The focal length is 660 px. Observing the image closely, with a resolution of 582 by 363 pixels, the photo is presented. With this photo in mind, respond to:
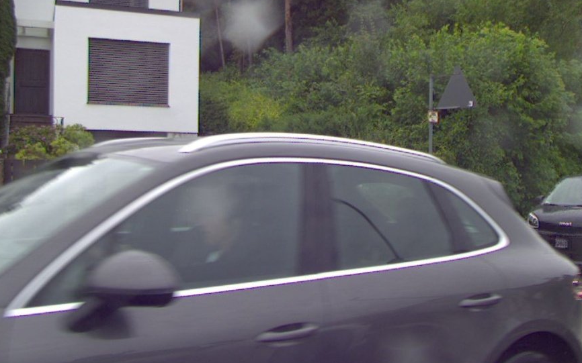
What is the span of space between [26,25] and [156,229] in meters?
18.9

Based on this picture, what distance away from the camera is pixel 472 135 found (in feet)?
45.0

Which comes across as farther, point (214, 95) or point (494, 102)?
point (214, 95)

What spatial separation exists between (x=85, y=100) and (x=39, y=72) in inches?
135

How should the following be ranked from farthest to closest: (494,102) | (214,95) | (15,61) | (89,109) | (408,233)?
(214,95), (15,61), (89,109), (494,102), (408,233)

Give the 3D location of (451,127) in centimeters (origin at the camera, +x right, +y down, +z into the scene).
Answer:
(332, -110, 1385)

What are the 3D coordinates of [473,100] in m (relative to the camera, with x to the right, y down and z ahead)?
(3.72, -1.58, 13.56)

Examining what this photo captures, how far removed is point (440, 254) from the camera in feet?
11.1

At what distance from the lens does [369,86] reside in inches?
670

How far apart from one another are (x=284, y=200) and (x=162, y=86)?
17.3 metres

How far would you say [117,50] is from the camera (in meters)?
18.6

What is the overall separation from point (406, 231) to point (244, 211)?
2.47 ft

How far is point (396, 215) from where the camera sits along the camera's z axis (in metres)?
2.79

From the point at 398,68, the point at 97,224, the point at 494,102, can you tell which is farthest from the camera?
the point at 398,68

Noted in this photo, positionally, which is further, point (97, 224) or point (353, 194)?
point (97, 224)

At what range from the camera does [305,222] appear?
2.97m

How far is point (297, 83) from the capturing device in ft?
78.6

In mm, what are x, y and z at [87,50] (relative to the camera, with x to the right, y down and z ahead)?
(-5706, -3519, 18272)

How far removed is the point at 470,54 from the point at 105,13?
998cm

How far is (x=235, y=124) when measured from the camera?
68.5ft

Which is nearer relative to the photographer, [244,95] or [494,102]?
[494,102]

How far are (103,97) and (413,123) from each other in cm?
914

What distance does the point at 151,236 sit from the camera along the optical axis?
3638 mm
